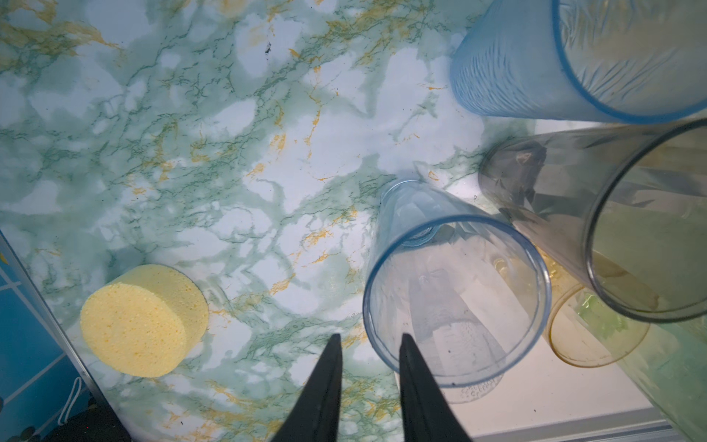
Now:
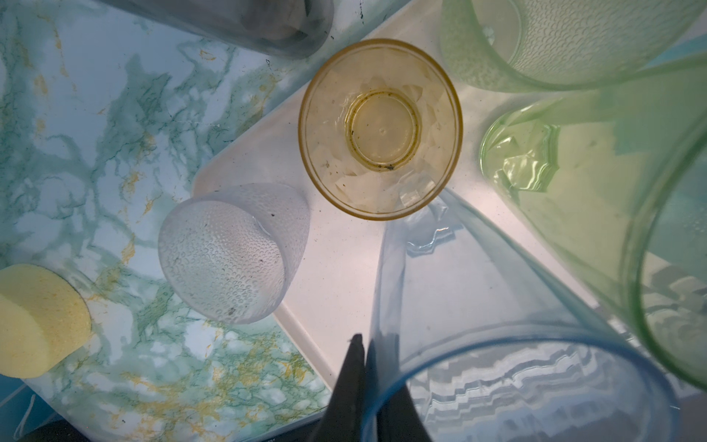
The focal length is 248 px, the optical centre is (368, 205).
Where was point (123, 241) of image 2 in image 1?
[280, 276]
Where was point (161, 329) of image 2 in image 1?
[272, 353]
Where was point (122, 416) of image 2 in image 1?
[183, 418]
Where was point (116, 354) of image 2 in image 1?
[212, 364]
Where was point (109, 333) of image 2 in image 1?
[217, 345]
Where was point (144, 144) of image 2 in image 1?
[346, 214]
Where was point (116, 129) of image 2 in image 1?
[328, 195]
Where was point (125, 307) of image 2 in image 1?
[248, 327]
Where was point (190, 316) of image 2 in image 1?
[308, 349]
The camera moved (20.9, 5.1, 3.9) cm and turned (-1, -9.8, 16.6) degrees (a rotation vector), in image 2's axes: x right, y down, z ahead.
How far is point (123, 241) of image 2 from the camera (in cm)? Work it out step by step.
Same point in image 1: (280, 276)
Lens distortion: small
Corrected for the turn = (280, 276) rotated by (1, 9.8, -16.6) degrees = (347, 284)
Parallax in x = 347 − 123 = 224 px
Pixels from centre = 347 − 368 = -21 px
Depth = (focal length × move right − pixels from centre × move ahead) ÷ parallax = (248 × 20.9 − (-21) × 3.9) ÷ 224 = (5183.2 − (-81.9)) ÷ 224 = 5265.1 ÷ 224 = 23.5 cm
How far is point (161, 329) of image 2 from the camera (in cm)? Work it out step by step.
Same point in image 1: (272, 353)
Lens distortion: small, but non-square pixels can throw off triangulation
Estimated depth ≈ 26.3 cm
